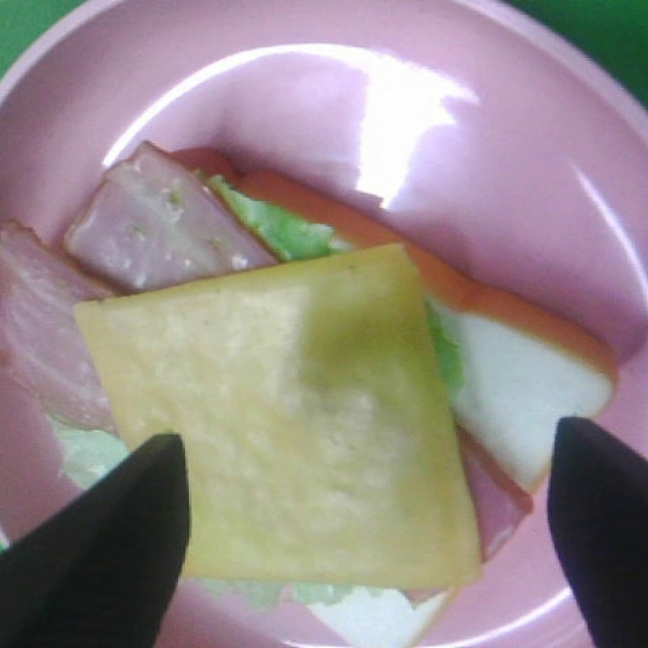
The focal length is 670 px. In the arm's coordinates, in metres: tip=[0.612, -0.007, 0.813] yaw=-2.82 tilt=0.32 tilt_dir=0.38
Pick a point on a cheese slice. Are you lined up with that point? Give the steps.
Cheese slice: pixel (293, 371)
Where the gripper would land: (402, 390)
Offset right in the image ≈ -0.025 m
Offset up in the image ≈ 0.000 m
Image right, in the arm's axes = (cos(yaw), sin(yaw)) = (cos(-2.82), sin(-2.82)) = (-0.949, -0.316)
Image up, in the arm's axes = (-sin(yaw), cos(yaw)) = (0.316, -0.949)
Move = offset right × image right + offset up × image up = -0.025 × (-0.949, -0.316) + 0.000 × (0.316, -0.949) = (0.024, 0.008) m
Goal = tip + move = (0.612, -0.007) + (0.024, 0.008) = (0.636, 0.001) m
Length of the move = √(0.024² + 0.008²) = 0.025 m
Lined up (within 0.02 m)? 0.025 ≥ 0.02, so no
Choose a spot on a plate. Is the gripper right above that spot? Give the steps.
Plate: pixel (448, 118)
Where the gripper would land: (402, 390)
Offset right in the image ≈ 0.001 m
Offset up in the image ≈ 0.054 m
Image right, in the arm's axes = (cos(yaw), sin(yaw)) = (cos(-2.82), sin(-2.82)) = (-0.949, -0.316)
Image up, in the arm's axes = (-sin(yaw), cos(yaw)) = (0.316, -0.949)
Move = offset right × image right + offset up × image up = 0.001 × (-0.949, -0.316) + 0.054 × (0.316, -0.949) = (0.016, -0.052) m
Goal = tip + move = (0.612, -0.007) + (0.016, -0.052) = (0.628, -0.059) m
Length of the move = √(0.016² + (-0.052)²) = 0.054 m
Lined up (within 0.02 m)? 0.054 ≥ 0.02, so no
